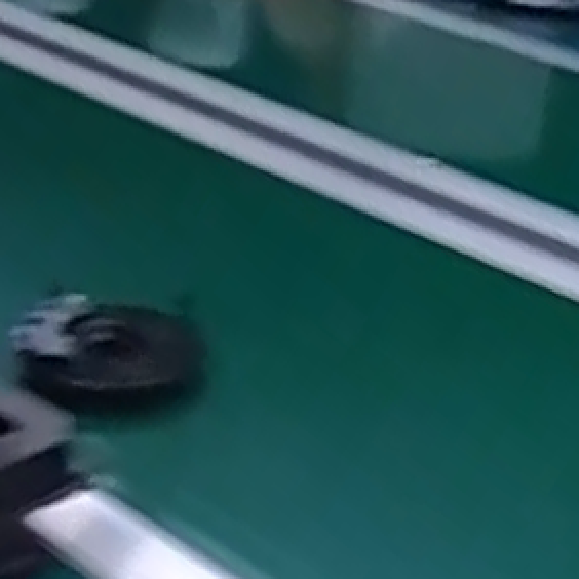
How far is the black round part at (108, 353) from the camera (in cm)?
76.2
